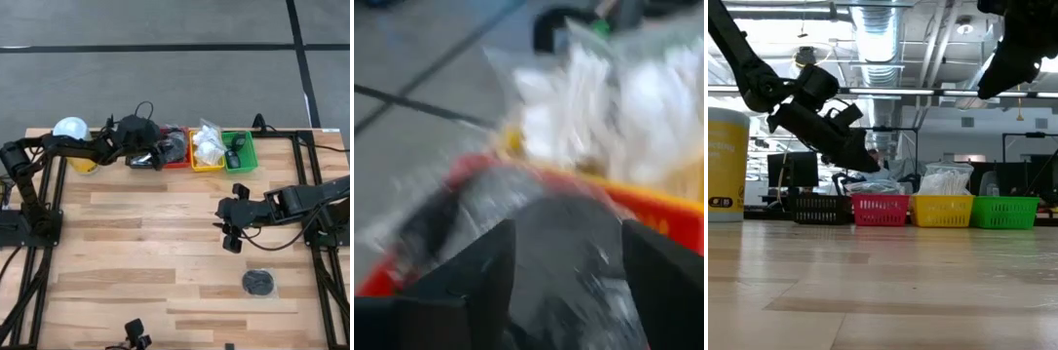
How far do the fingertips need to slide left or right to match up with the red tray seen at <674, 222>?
Around 62 mm right.
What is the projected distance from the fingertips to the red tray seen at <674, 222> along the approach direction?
The red tray seen at <674, 222>: 61 mm.
